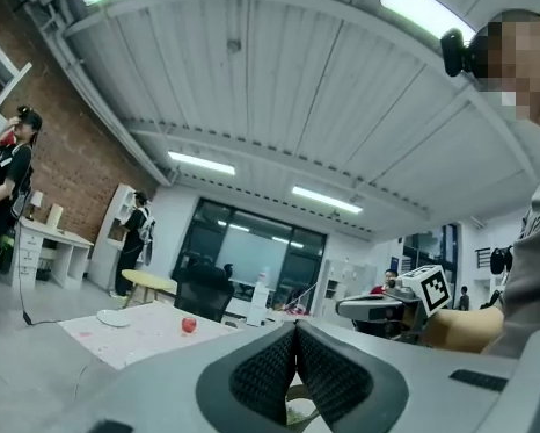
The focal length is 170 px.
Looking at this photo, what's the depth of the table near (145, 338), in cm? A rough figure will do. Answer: 56 cm
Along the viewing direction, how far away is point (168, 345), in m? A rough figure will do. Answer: 0.58 m
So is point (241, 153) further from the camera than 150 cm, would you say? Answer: Yes
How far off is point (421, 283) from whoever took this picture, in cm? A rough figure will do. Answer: 20 cm
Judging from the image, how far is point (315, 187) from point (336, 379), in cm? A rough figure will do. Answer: 344 cm
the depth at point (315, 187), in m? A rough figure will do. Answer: 3.33 m
